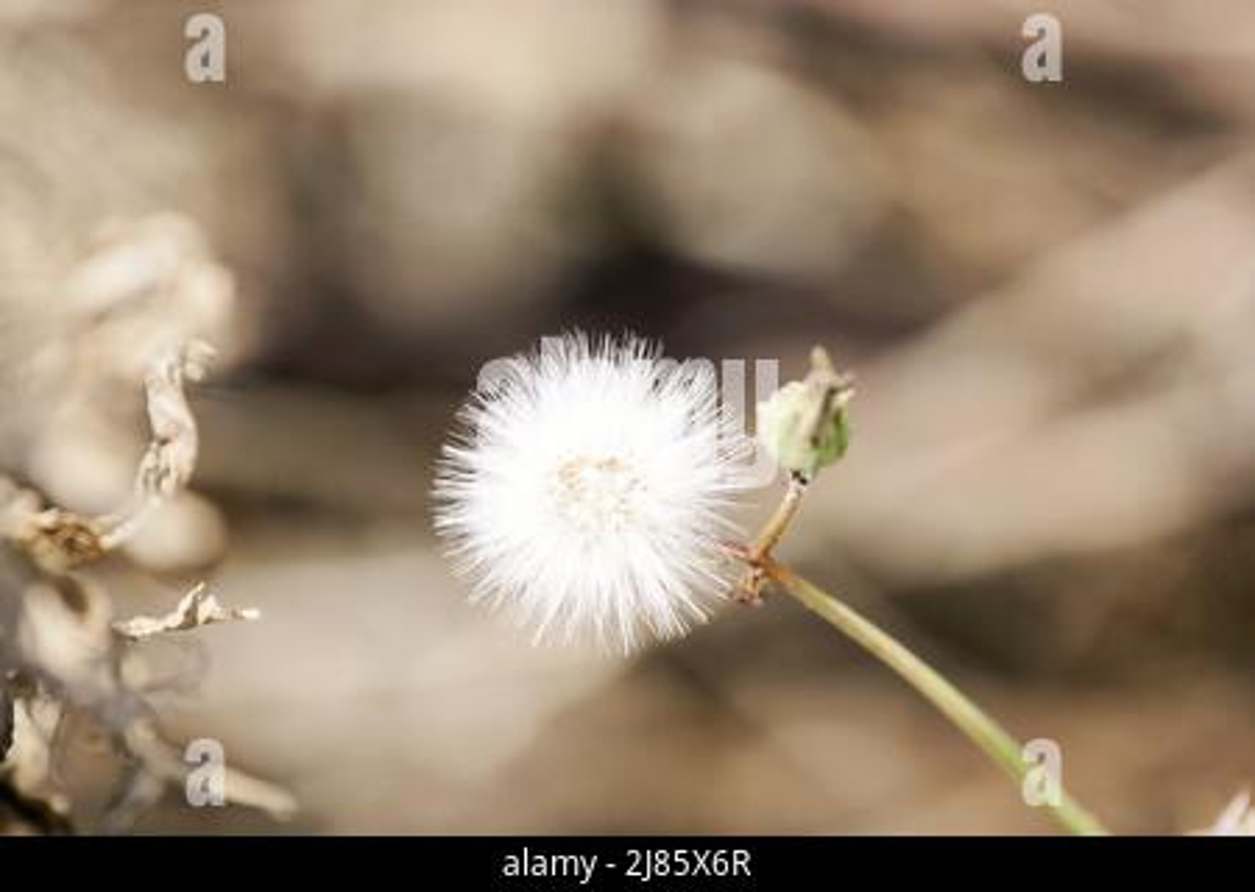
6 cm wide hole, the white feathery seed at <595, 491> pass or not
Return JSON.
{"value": true}
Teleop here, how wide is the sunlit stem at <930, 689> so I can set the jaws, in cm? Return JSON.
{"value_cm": 0.2}
